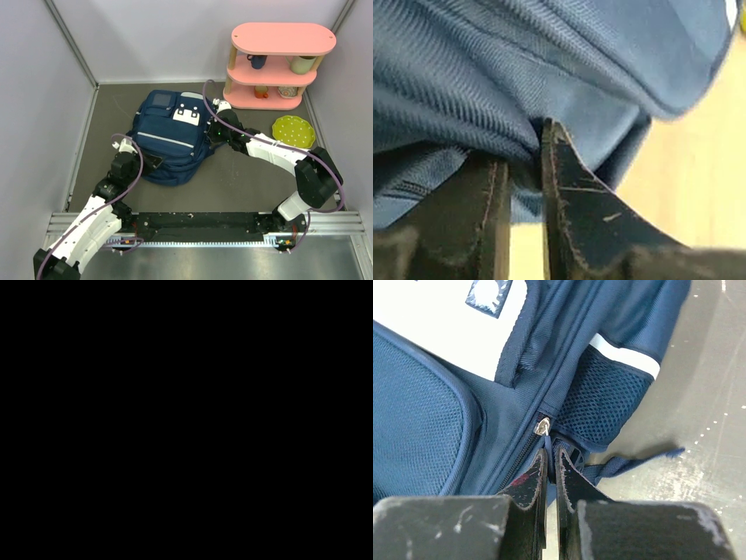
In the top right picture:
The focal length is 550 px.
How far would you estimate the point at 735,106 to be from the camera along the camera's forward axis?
0.669m

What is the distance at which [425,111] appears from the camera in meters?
0.119

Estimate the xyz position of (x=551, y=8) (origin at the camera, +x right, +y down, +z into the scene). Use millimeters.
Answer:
(-2, -31, 127)

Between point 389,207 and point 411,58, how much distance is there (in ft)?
0.156

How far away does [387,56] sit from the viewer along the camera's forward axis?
0.108m

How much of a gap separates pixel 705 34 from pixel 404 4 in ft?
0.398

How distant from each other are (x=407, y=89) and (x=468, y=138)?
0.062ft

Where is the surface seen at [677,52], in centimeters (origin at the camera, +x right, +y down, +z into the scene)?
(3.9, -2.9, 18.1)

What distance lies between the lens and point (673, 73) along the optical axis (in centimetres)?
18.0

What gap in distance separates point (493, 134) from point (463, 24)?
1.03 inches

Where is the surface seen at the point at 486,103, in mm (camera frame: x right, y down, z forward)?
(-17, -8, 125)

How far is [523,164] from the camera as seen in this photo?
13.1cm

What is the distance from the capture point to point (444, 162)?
0.461 feet

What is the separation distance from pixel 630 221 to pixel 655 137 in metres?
0.425

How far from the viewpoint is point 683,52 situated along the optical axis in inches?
7.26

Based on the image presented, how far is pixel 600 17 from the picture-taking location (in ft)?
0.457

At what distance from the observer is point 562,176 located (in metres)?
0.104
